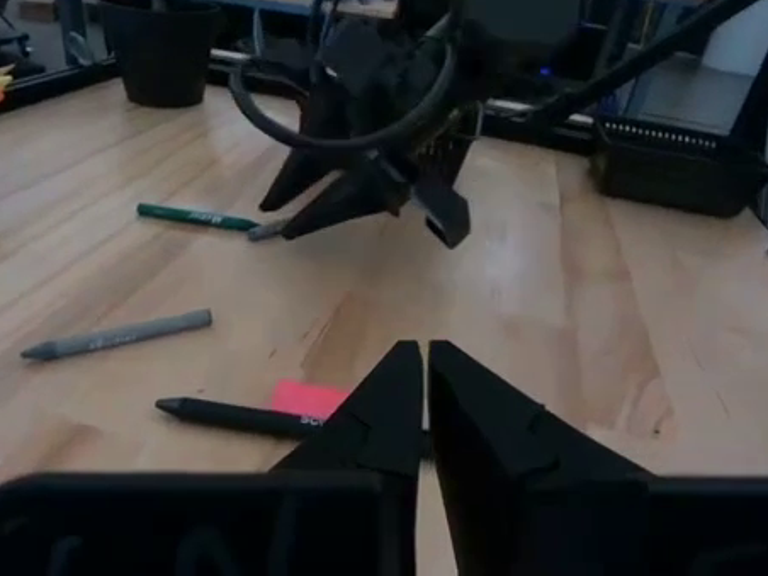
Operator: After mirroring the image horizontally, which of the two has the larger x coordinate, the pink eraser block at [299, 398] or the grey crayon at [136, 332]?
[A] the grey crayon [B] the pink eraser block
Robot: [A] the grey crayon
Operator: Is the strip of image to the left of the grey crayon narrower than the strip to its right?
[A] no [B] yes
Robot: [B] yes
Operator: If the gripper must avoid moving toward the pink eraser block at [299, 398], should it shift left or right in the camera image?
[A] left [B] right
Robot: [B] right
